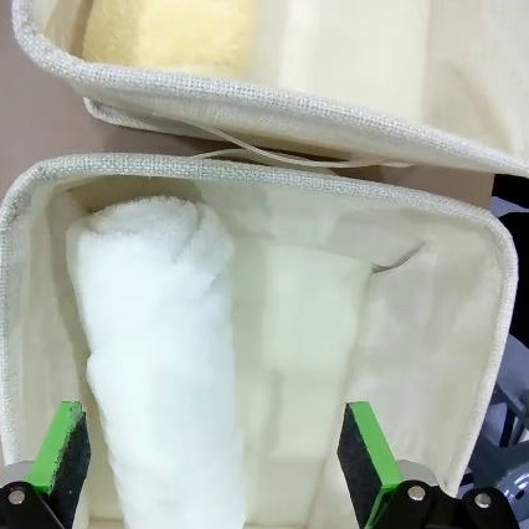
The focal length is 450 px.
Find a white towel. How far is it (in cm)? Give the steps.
Position in the image: (160, 395)
Edge pixels: (88, 382), (234, 374)
Size in the image = sqrt((234 - 88)**2 + (382 - 374)**2) = 146 px
Actual size ~ 7.4 cm
Depth = focal length * actual size / size in the image = 450 * 7.4 / 146 = 22.8 cm
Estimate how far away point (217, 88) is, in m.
0.123
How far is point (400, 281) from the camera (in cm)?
25.8
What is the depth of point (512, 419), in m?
1.122
